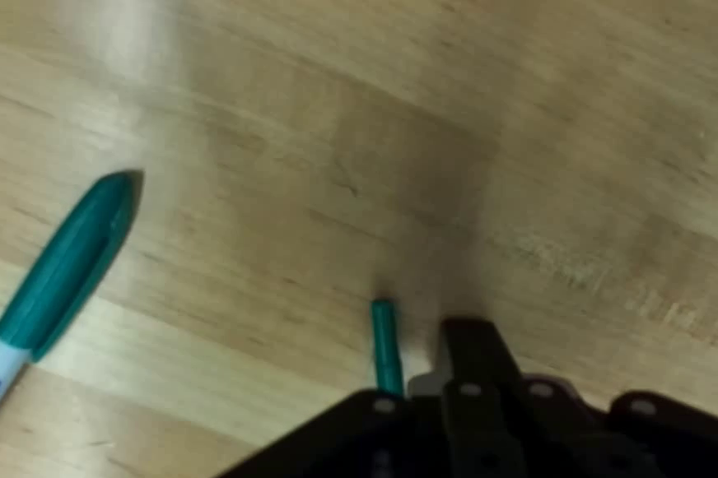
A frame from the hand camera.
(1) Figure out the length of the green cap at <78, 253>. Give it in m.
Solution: 0.05
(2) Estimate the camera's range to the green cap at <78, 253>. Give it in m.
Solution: 0.15
